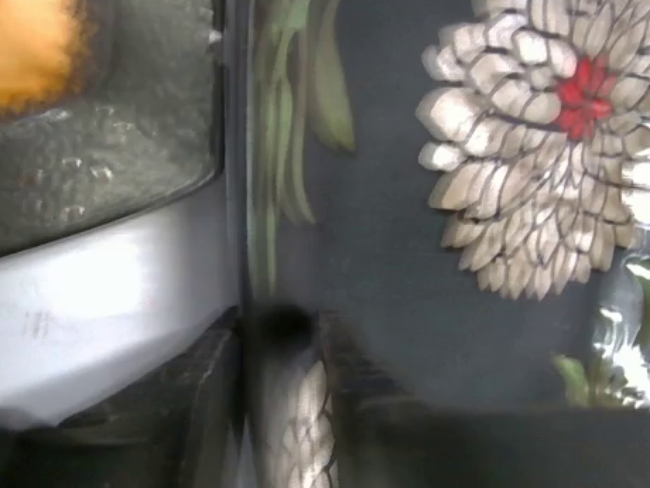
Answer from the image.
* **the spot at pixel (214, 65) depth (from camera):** 0.103 m
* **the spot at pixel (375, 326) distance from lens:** 0.168 m
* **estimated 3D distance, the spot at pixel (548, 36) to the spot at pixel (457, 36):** 0.036 m
